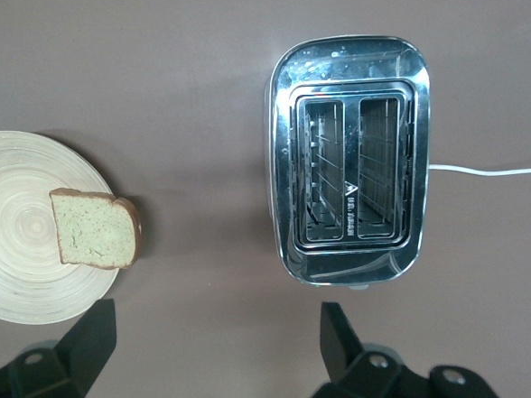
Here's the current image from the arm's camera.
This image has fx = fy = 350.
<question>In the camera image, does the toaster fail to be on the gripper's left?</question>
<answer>yes</answer>
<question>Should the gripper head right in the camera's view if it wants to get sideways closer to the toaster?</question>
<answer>yes</answer>
